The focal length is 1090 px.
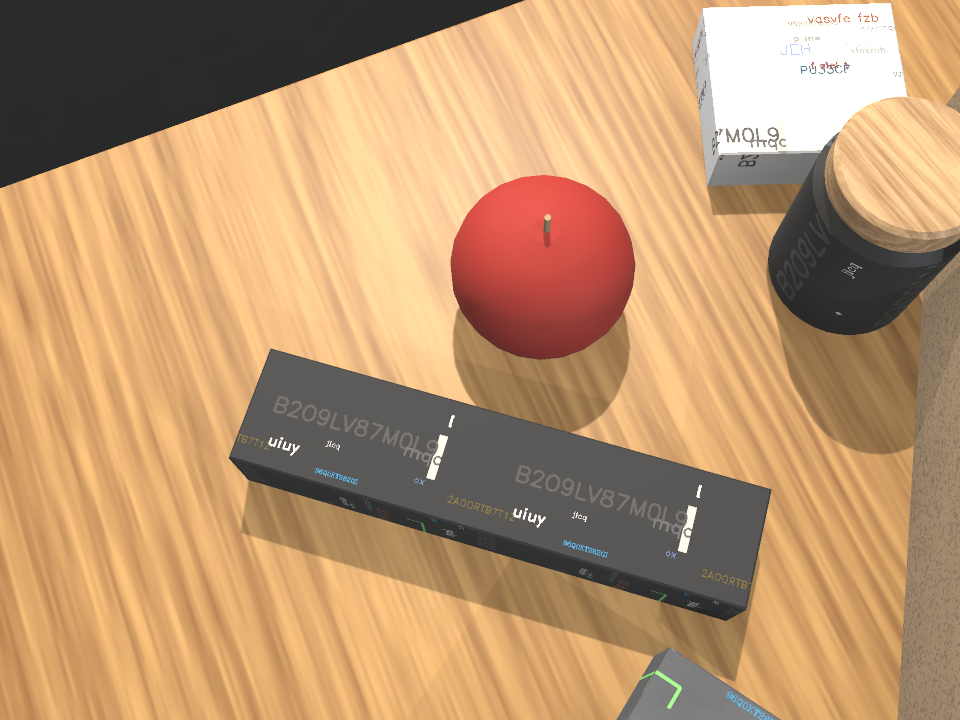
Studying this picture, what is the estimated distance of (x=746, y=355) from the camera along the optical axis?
46.8 centimetres

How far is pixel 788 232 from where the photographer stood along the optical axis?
17.44 inches

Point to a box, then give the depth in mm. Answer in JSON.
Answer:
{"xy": [504, 484], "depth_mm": 411}

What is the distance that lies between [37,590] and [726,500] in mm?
273

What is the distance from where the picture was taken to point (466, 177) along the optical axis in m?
0.497

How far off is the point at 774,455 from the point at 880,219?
114 mm

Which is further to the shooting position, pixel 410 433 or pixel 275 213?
pixel 275 213

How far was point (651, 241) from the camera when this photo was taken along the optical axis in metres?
0.486

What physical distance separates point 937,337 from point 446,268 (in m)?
0.208

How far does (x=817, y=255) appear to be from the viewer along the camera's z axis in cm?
42.2

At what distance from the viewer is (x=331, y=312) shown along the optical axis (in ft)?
1.561

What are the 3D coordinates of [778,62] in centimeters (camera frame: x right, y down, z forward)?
(13.2, -13.1, 48.3)

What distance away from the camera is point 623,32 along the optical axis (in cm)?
52.3

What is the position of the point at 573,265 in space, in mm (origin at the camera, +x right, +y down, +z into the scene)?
(35, -35, 410)

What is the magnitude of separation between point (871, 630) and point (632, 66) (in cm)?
27.3

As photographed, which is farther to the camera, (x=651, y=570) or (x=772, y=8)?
(x=772, y=8)

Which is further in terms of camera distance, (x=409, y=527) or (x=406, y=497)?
(x=409, y=527)

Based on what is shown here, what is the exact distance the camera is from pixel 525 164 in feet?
1.638
